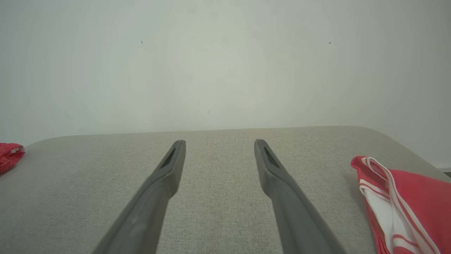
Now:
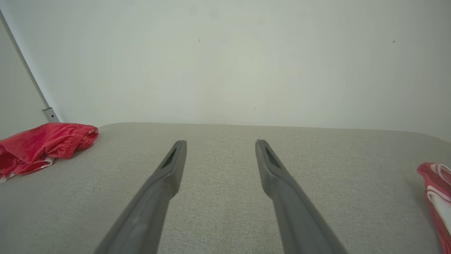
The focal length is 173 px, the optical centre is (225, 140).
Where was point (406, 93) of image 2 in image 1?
[344, 90]
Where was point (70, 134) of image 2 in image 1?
out of view
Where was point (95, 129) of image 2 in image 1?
[20, 147]
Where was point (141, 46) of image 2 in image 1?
[75, 50]
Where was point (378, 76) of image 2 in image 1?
[318, 75]
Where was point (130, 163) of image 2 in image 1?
[53, 185]
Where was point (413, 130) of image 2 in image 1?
[354, 124]
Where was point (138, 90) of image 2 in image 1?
[77, 99]
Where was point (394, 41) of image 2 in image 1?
[329, 42]
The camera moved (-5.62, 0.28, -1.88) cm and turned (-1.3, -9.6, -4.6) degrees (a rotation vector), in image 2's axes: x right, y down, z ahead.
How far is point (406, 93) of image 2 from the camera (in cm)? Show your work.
Match in image 1: (344, 90)
Lens distortion: too large to triangulate
Depth ~ 47.0 cm
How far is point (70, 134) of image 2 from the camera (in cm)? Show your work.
Match in image 1: out of view, so can't triangulate
Depth ~ 42.1 cm
